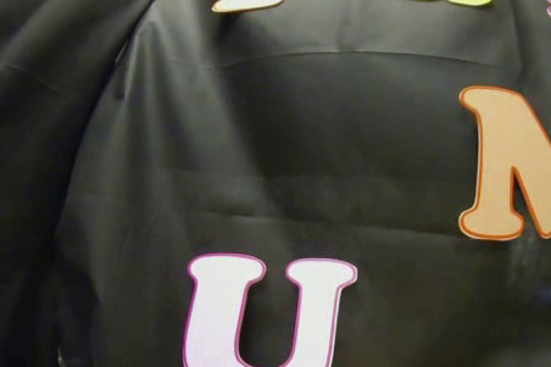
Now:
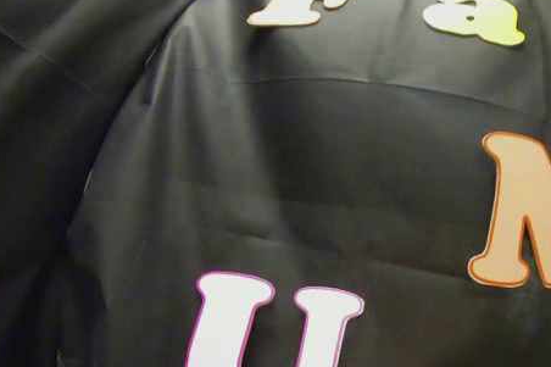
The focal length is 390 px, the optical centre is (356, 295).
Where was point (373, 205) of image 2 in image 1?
[355, 172]
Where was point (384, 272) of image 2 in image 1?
[374, 237]
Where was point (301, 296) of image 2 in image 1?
[293, 270]
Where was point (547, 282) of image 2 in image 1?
[544, 232]
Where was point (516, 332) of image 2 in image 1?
[517, 286]
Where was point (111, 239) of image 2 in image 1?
[97, 232]
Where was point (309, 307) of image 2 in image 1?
[301, 280]
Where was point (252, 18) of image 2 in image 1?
[217, 6]
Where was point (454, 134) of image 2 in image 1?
[430, 94]
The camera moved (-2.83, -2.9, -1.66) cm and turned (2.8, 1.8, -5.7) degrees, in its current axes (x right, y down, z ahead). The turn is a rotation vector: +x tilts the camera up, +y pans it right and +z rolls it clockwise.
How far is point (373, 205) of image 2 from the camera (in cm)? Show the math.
Same point in image 1: (355, 172)
Lens distortion: too large to triangulate
Estimated depth ≈ 66.4 cm
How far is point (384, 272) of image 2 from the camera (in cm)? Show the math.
Same point in image 1: (374, 237)
Lens distortion: too large to triangulate
Estimated depth ≈ 66.2 cm
